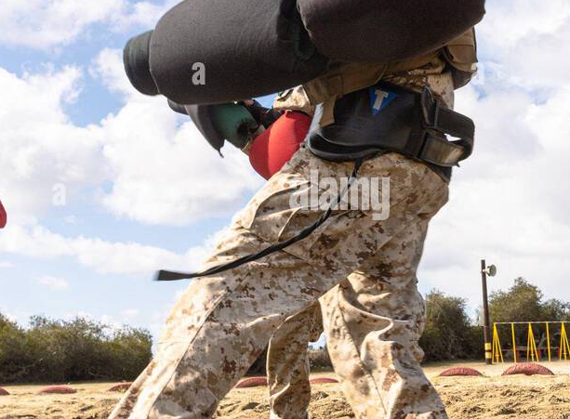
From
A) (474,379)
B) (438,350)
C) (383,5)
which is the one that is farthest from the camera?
(438,350)

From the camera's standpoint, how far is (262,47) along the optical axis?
2.21 m

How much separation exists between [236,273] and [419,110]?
72 cm

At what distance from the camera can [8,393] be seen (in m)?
10.5

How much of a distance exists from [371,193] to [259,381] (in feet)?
27.2

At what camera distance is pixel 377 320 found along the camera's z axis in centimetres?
241

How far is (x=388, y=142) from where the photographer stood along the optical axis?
7.54 ft

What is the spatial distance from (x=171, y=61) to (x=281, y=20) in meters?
0.37

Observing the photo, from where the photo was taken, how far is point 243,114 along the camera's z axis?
3.11m

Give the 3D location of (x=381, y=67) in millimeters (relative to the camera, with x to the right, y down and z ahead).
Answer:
(285, -416, 2366)

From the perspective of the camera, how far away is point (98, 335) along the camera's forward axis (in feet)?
70.1

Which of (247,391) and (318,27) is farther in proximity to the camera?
(247,391)

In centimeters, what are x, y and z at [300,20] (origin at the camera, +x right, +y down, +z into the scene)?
(5, -52, 225)

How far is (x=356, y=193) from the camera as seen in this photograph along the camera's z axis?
7.46 feet

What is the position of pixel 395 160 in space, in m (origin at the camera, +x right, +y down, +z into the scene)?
(0.32, -0.14, 2.33)

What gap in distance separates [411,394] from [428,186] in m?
0.61

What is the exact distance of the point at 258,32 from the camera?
221 centimetres

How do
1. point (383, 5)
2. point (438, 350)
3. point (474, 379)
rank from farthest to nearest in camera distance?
point (438, 350) > point (474, 379) > point (383, 5)

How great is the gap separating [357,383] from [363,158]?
0.67 meters

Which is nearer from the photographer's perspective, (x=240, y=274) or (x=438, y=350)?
(x=240, y=274)

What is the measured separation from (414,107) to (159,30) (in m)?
0.78

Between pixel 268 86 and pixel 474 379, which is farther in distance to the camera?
pixel 474 379

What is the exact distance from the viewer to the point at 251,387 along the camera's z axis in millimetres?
9306
